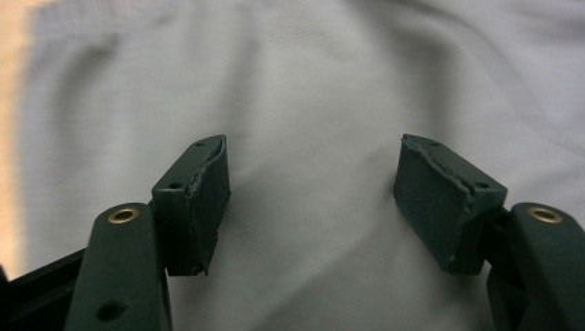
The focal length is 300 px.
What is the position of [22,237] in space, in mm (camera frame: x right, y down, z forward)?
(-116, 31, 127)

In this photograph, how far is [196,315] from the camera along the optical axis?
3.88 inches

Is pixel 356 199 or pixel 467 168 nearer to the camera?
pixel 467 168

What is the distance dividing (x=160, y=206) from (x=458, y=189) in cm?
7.6

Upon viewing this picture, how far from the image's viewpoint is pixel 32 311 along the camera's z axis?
6.2 cm

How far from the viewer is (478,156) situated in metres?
0.130

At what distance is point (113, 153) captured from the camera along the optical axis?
0.143 m

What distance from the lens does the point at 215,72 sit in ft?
0.510

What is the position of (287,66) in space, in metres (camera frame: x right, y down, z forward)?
(-0.003, -0.051, 0.155)

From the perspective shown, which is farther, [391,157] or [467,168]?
[391,157]

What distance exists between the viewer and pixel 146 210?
0.073m

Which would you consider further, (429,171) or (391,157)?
(391,157)

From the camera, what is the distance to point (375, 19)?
158mm

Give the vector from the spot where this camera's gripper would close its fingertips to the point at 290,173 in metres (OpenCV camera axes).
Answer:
(-0.006, 0.008, 0.028)

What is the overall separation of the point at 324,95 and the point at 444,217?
0.278 ft

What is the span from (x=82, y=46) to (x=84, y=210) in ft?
0.308

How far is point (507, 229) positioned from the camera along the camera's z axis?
7.1 cm

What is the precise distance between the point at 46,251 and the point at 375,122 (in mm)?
157

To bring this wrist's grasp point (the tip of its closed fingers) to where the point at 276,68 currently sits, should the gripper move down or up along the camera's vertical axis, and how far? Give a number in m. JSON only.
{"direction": "up", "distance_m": 0.046}

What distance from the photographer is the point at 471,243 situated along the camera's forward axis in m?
0.078

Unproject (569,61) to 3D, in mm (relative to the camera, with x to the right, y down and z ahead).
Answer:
(135, -51, 146)

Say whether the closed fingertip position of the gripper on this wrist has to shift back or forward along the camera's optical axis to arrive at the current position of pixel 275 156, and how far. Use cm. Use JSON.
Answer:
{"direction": "forward", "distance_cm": 3.0}

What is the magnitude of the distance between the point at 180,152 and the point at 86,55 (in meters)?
0.085

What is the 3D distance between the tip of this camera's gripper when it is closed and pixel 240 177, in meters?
0.035

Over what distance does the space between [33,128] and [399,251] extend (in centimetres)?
17.5
